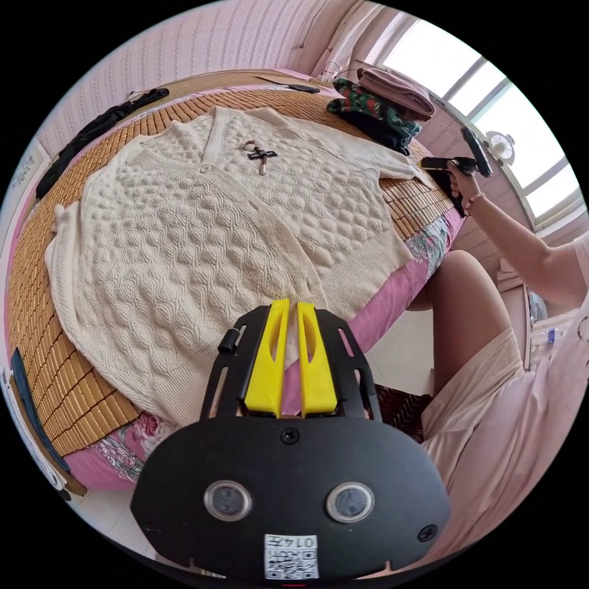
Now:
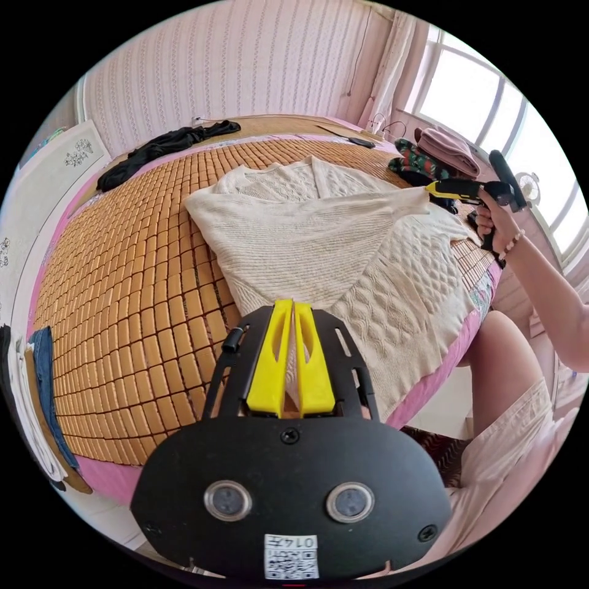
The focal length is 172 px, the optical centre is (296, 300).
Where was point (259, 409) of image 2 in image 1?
on the gripper
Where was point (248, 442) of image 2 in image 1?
on the gripper
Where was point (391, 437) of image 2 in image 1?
on the gripper
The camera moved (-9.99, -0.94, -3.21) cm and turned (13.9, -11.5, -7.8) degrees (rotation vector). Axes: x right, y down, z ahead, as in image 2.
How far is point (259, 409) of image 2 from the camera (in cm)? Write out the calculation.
Match in image 1: it moves with the camera, so can't triangulate
Depth by eye ~ 5.9 cm
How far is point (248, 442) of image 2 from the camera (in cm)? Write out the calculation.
Match in image 1: it moves with the camera, so can't triangulate
Depth by eye ~ 4.3 cm
